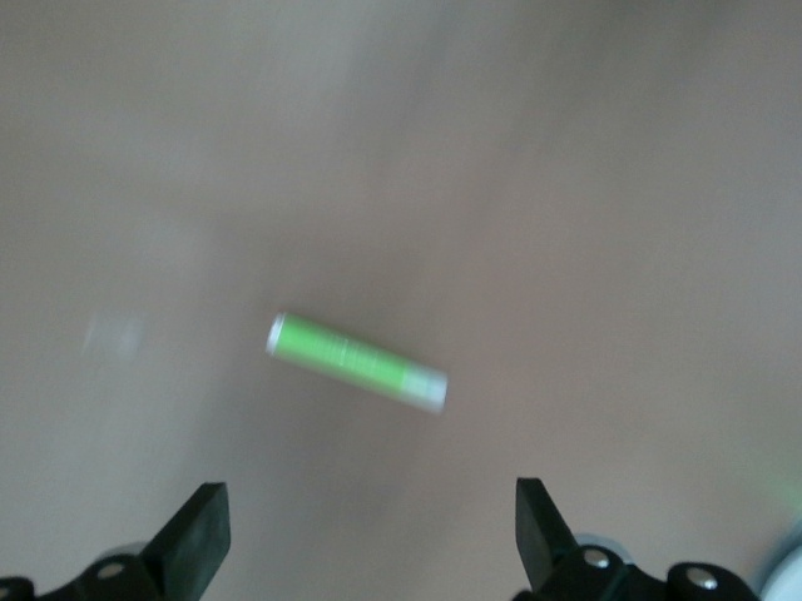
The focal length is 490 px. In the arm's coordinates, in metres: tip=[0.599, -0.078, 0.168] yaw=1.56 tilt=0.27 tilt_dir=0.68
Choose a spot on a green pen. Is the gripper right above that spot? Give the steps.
Green pen: pixel (298, 341)
Spot straight below the gripper: (343, 321)
Gap right in the image ≈ -0.031 m
Gap up in the image ≈ -0.010 m
Image right, in the arm's axes = (cos(yaw), sin(yaw)) = (cos(1.56), sin(1.56)) = (0.011, 1.000)
Image up, in the arm's axes = (-sin(yaw), cos(yaw)) = (-1.000, 0.011)
Move = gap right × image right + gap up × image up = -0.031 × (0.011, 1.000) + (-0.010) × (-1.000, 0.011) = (0.010, -0.031) m
New position = tip + move = (0.599, -0.078) + (0.010, -0.031) = (0.609, -0.109) m
Length of the move = √(0.010² + (-0.031)²) = 0.033 m
Lined up (within 0.02 m)? 0.033 ≥ 0.02, so no
